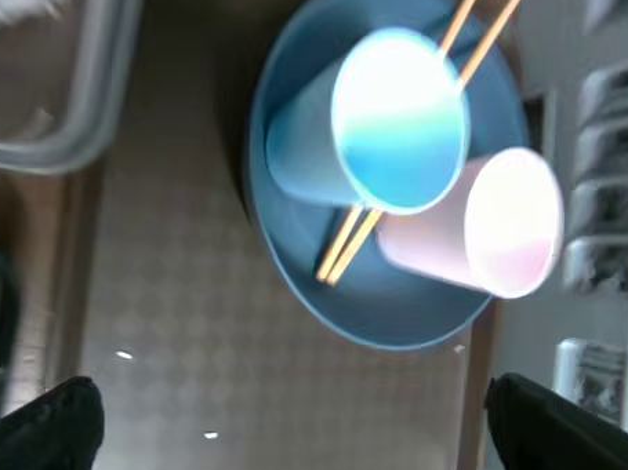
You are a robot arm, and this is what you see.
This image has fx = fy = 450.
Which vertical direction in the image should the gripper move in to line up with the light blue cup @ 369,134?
Up
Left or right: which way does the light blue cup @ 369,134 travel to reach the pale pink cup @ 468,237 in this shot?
Right
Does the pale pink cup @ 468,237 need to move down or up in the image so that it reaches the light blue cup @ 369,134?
Up
